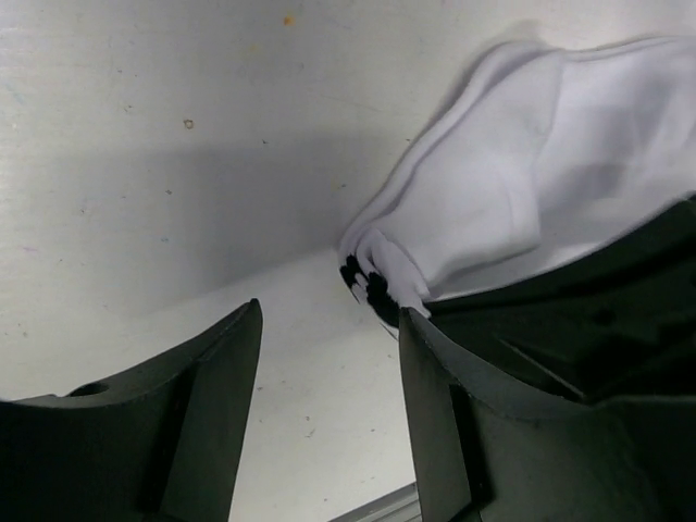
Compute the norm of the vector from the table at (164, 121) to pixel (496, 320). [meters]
About 0.146 meters.
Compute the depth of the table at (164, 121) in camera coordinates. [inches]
About 4.9 inches.
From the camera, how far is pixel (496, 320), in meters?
About 0.180 meters from the camera.
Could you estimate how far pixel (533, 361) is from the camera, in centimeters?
I'd say 18.3 centimeters.
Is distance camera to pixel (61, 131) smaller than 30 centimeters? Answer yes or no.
yes
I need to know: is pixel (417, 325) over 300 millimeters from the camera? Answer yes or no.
no
